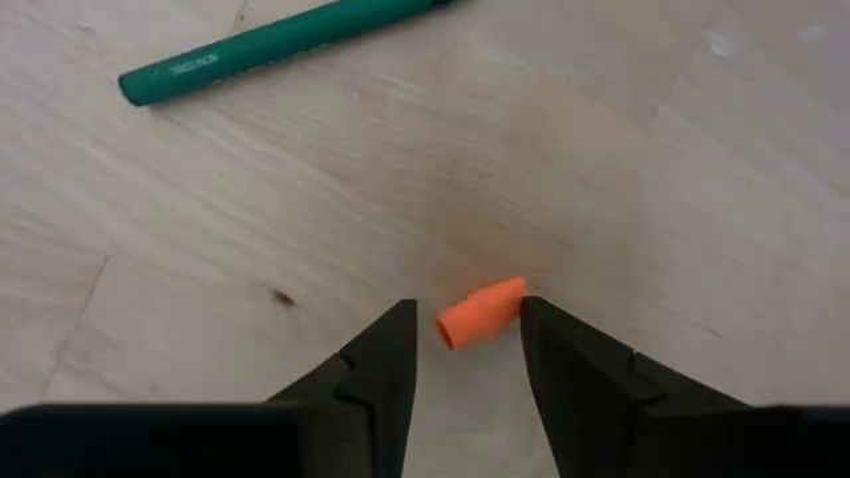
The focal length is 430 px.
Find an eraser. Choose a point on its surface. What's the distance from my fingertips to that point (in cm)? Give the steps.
Where the fingertips would meet: pixel (469, 314), depth ≈ 10.9 cm
Eraser: pixel (481, 315), depth ≈ 10.6 cm
Ahead = object depth - fingertip depth = 10.6 - 10.9 = -0.3 cm
Right of the fingertips ≈ 0.3 cm
Down from the fingertips ≈ 0.0 cm
Distance = √(ahead² + right² + down²) = √((-0.3)² + 0.3² + 0.0²) = 0.4 cm
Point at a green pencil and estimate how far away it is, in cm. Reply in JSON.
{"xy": [266, 49], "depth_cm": 9.8}
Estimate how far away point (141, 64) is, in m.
0.104
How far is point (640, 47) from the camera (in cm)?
10.1
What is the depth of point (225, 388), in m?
0.116
